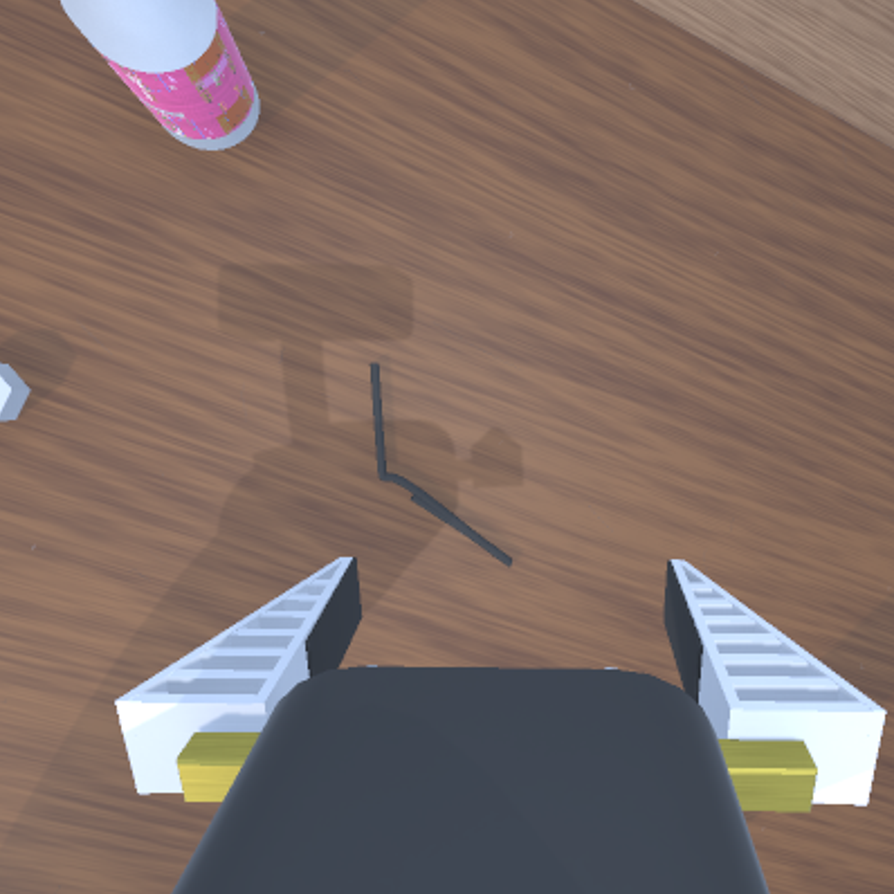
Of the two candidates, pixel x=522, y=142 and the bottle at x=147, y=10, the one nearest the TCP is the bottle at x=147, y=10.
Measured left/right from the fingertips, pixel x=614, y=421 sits 57 millimetres right.
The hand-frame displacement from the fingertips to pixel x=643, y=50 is 78 millimetres right, 201 millimetres up and 359 millimetres forward.
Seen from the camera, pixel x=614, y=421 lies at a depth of 417 millimetres.
